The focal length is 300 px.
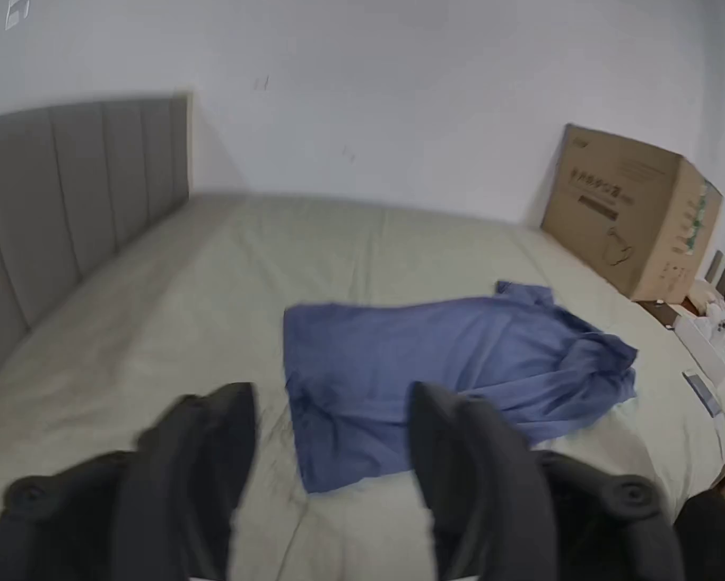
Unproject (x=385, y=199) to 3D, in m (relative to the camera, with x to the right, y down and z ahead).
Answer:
(0.093, -0.344, 1.112)

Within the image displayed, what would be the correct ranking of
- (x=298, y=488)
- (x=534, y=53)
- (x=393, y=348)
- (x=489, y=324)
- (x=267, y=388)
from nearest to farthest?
(x=298, y=488) < (x=267, y=388) < (x=393, y=348) < (x=489, y=324) < (x=534, y=53)

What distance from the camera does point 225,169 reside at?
96.6cm

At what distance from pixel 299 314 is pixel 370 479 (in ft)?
0.92

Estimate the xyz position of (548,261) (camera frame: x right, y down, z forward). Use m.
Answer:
(0.623, -0.084, 0.890)

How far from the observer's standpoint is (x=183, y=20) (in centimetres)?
62.5

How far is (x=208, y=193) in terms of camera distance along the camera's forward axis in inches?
38.52

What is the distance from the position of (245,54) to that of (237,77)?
8.8 cm

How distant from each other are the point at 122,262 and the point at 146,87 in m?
0.76

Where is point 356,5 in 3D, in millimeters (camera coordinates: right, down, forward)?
(10, -943, 700)

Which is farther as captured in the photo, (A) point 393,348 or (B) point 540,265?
(B) point 540,265

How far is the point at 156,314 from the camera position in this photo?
41.0cm

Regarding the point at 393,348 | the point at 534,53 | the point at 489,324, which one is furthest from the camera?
the point at 534,53

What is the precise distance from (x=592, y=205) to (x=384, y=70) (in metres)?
0.93

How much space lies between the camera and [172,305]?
1.441ft

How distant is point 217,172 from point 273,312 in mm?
781

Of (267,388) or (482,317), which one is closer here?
(267,388)

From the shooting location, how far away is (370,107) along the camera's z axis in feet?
3.01

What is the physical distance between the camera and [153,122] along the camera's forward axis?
58.6 centimetres

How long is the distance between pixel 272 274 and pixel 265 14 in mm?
898

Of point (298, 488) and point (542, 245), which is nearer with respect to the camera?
point (298, 488)

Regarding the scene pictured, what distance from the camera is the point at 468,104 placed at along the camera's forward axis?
3.084 ft

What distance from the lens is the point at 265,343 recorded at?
0.41m
